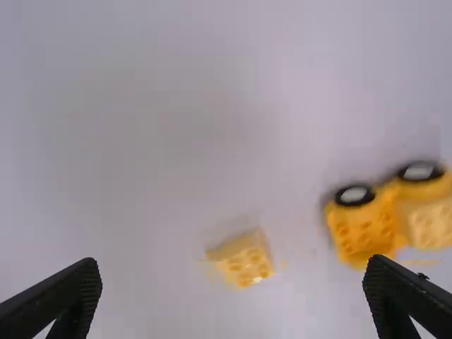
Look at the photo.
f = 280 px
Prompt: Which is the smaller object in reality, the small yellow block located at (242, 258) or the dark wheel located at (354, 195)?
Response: The dark wheel

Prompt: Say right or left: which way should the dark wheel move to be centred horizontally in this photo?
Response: Left

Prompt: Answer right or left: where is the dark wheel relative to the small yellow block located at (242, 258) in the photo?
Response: Right

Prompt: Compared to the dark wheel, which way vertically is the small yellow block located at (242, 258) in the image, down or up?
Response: Down

